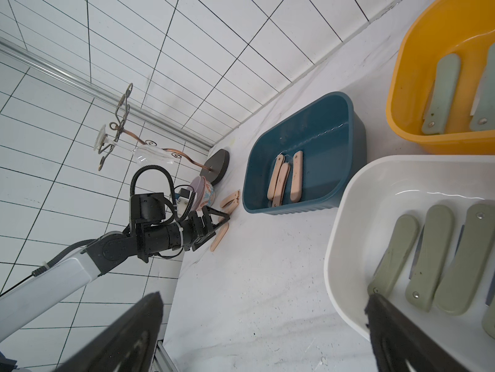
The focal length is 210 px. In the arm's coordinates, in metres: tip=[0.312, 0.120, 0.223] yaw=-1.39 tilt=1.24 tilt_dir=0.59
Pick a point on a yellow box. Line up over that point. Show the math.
Yellow box: pixel (458, 26)
Where the gripper would land: (422, 322)
Error right in the picture ≈ 0.147 m
Error up in the picture ≈ 0.262 m
Picture right, in the arm's axes = (cos(yaw), sin(yaw)) = (cos(-1.39), sin(-1.39)) = (0.180, -0.984)
Picture up, in the arm's axes = (-sin(yaw), cos(yaw)) = (0.984, 0.180)
Move = error right × picture right + error up × picture up = 0.147 × (0.180, -0.984) + 0.262 × (0.984, 0.180) = (0.284, -0.097) m
New position = tip + move = (0.312, 0.120) + (0.284, -0.097) = (0.596, 0.023) m
Distance to move = √(0.284² + (-0.097)²) = 0.300 m
Lined up before the move (within 0.02 m)? 0.300 ≥ 0.02, so no
